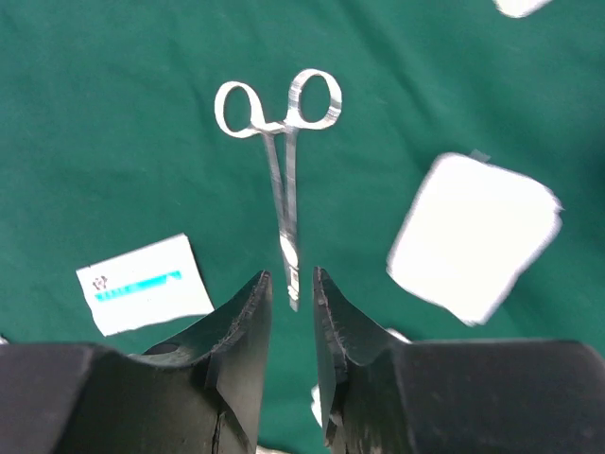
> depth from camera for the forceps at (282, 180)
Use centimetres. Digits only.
20.1
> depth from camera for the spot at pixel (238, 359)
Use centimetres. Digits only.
8.8
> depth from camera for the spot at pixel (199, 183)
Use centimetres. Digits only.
21.3
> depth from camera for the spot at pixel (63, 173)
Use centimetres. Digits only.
23.4
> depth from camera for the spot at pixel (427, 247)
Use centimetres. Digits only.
18.5
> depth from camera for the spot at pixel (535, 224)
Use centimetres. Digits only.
16.5
